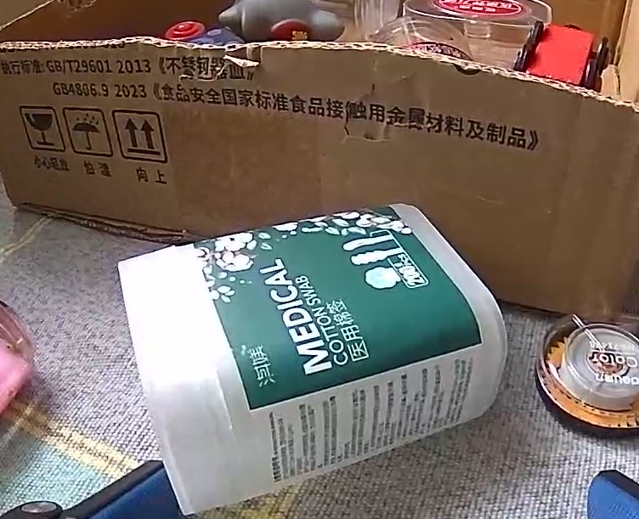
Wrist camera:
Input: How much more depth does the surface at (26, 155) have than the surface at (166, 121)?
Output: 3.6 centimeters
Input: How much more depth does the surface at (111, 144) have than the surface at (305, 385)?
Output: 8.8 centimeters
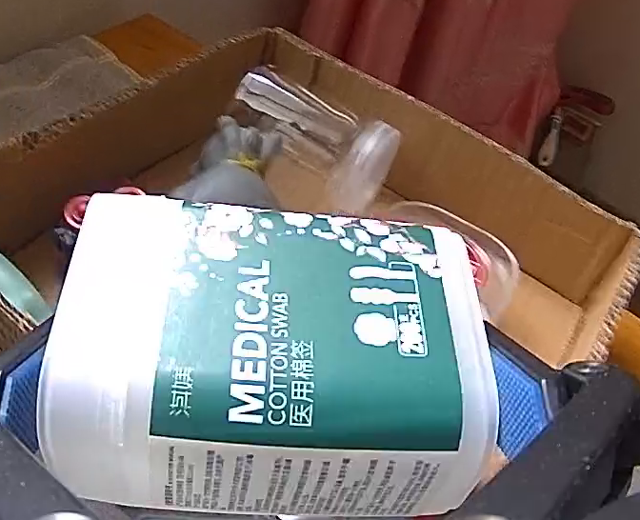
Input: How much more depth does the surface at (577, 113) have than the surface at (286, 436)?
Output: 109.6 centimeters
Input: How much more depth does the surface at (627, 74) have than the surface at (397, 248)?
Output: 105.6 centimeters
